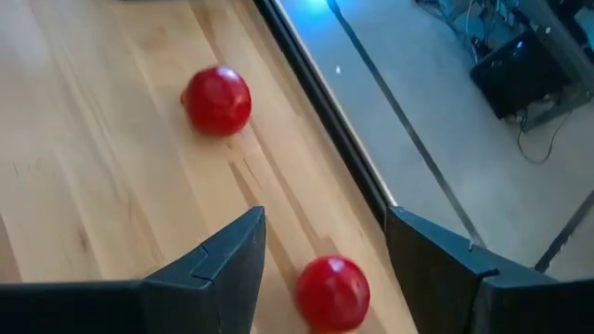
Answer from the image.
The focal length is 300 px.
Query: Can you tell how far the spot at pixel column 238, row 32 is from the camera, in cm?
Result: Around 39.6 centimeters
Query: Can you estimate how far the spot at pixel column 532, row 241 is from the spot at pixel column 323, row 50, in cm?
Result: Around 180.4 centimeters
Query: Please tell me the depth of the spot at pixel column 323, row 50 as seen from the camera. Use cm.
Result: Around 180.3 centimeters
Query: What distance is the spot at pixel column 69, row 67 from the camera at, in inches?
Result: Around 11.2 inches
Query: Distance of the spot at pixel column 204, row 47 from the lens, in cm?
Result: Around 36.3 centimeters
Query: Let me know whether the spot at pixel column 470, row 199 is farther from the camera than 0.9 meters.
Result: Yes
